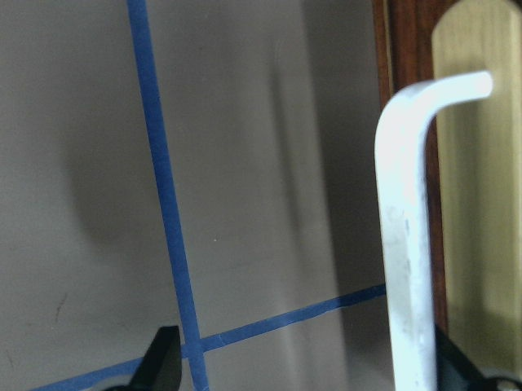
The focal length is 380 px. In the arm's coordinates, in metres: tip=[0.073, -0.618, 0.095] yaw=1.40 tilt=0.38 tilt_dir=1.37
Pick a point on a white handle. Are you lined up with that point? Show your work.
White handle: pixel (406, 116)
Spot straight below the gripper: (227, 267)
Gap right in the image ≈ 0.023 m
Gap up in the image ≈ 0.086 m
Image right, in the arm's axes = (cos(yaw), sin(yaw)) = (cos(1.40), sin(1.40)) = (0.170, 0.985)
Image up, in the arm's axes = (-sin(yaw), cos(yaw)) = (-0.985, 0.170)
Move = gap right × image right + gap up × image up = 0.023 × (0.170, 0.985) + 0.086 × (-0.985, 0.170) = (-0.081, 0.037) m
Target = tip + move = (0.073, -0.618) + (-0.081, 0.037) = (-0.008, -0.581) m
Distance to move = √((-0.081)² + 0.037²) = 0.089 m
Lined up (within 0.02 m)? 0.089 ≥ 0.02, so no
